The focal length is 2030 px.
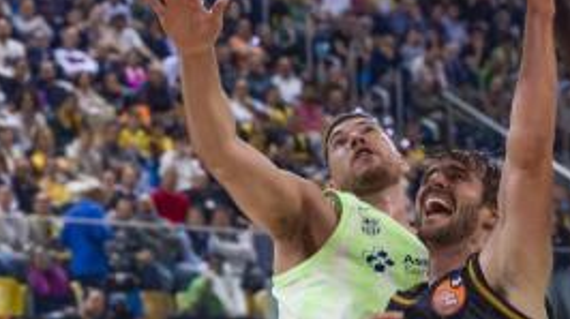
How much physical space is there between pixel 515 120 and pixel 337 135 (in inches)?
51.8

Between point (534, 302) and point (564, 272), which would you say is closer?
point (534, 302)

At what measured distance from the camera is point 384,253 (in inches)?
244

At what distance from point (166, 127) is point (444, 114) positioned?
4150 millimetres

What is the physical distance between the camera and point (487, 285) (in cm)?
550

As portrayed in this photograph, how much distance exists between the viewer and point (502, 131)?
2085 centimetres

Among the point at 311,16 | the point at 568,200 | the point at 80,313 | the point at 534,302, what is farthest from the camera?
the point at 311,16

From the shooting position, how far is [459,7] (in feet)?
80.3

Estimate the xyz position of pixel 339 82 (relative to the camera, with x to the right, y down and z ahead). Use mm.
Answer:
(563, -796, 21010)

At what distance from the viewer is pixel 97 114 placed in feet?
58.5

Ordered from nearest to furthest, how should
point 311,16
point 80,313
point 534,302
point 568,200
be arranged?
point 534,302
point 80,313
point 568,200
point 311,16

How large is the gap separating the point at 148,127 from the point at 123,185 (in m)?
1.45

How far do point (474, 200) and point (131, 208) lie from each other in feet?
34.4

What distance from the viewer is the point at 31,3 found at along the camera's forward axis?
19.0 m

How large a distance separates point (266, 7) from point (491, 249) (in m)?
17.0

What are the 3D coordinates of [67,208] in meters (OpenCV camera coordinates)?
(-1.68, 0.38, 15.92)

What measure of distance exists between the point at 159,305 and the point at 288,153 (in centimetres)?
340

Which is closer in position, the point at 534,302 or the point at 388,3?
the point at 534,302

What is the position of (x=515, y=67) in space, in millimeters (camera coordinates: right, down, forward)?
(2622, -1051, 23077)

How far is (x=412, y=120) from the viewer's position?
21.5 meters

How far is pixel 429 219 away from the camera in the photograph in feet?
19.0

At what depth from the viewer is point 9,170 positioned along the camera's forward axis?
16.3 meters
